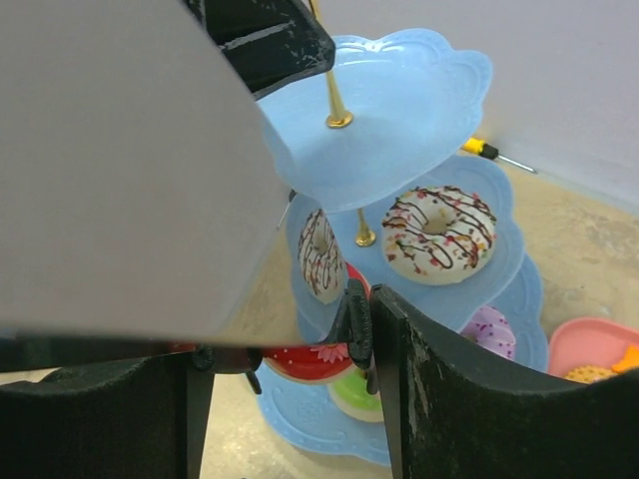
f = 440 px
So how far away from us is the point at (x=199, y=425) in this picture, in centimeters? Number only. 11
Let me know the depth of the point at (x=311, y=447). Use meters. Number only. 0.32
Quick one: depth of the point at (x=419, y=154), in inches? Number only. 8
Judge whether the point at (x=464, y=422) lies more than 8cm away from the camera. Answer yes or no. no
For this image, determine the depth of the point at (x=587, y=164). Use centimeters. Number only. 45
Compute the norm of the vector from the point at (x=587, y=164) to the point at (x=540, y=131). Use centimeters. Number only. 6
